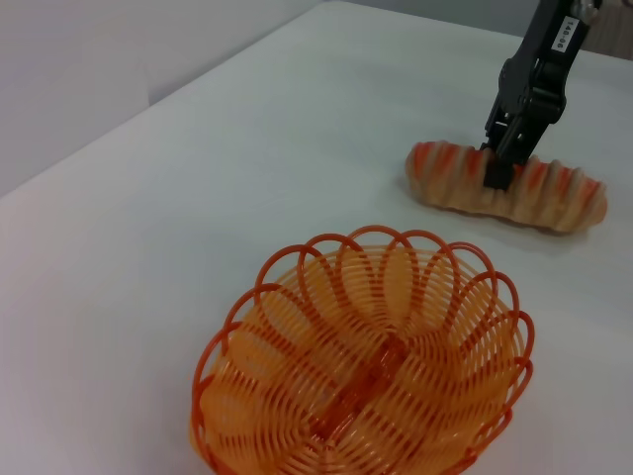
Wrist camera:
Looking at the point at (200,125) and the point at (45,129), the one further back is the point at (200,125).
The photo places the point at (147,26) at a depth of 49.8cm.
The estimated distance from the point at (181,50) to the point at (45,129) is 16.6cm.
The depth of the point at (332,225) exceeds that of the point at (91,359) by 10.2cm.
The distance from the camera to the striped long bread near (556,194) is 39.9cm.
Looking through the camera, the point at (181,50) is about 55.2cm away.
Along the camera's viewing axis, the point at (290,368) is 29.8cm out.
